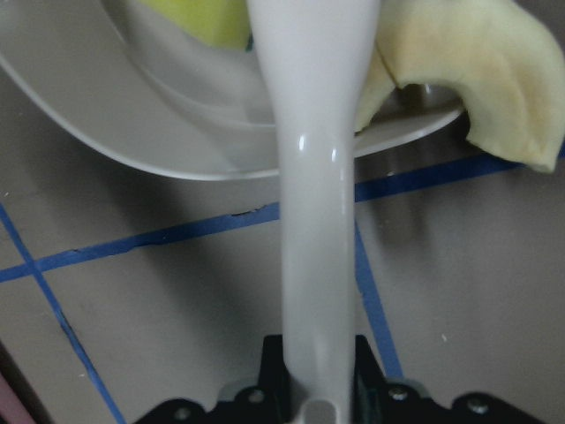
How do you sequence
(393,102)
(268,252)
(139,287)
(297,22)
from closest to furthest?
(297,22), (393,102), (268,252), (139,287)

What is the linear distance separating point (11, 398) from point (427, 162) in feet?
1.334

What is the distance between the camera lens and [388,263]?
0.214 m

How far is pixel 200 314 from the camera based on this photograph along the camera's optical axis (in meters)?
0.267

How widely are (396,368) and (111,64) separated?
221 millimetres

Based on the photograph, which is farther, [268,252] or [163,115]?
[268,252]

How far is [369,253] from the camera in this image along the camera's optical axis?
0.215 m

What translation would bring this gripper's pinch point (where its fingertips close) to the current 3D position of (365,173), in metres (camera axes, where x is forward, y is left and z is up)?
(0.039, -0.027, 0.077)

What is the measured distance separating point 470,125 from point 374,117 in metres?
0.038

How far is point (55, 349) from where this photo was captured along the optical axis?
33.1 cm

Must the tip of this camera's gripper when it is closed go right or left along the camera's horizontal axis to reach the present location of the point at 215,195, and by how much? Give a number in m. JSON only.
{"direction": "left", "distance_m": 0.050}

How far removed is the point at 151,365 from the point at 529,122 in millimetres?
282

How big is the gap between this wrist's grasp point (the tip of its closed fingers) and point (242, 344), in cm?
11.6

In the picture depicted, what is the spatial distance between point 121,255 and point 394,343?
0.179 meters

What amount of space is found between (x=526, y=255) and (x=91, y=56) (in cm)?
21.9

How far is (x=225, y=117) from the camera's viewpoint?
0.201 m

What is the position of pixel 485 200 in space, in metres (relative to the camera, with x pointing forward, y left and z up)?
(0.187, -0.092, 0.006)

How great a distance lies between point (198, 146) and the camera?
183 mm

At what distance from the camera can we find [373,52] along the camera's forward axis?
150mm

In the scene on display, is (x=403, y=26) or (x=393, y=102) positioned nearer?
(x=403, y=26)

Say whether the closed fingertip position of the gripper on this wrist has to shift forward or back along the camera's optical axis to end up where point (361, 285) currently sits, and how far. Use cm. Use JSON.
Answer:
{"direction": "forward", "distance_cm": 6.3}

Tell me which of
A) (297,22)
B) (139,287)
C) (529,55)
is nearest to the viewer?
(297,22)

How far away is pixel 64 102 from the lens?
16.0 centimetres

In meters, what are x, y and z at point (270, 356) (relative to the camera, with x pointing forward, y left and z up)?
(0.140, 0.005, -0.049)

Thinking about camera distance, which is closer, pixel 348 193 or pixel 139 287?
pixel 348 193

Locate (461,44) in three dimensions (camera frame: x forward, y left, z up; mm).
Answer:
(145, -63, 60)

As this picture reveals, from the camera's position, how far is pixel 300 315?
0.410 ft
